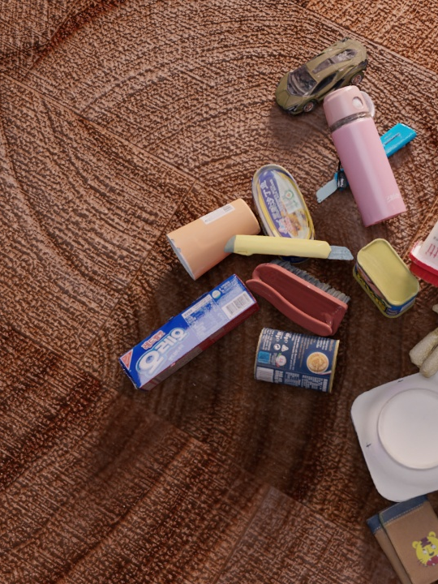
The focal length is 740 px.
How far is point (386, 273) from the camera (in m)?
1.026
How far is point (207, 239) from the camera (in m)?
1.049
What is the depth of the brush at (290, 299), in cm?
105.9
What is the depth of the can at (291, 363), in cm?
104.2
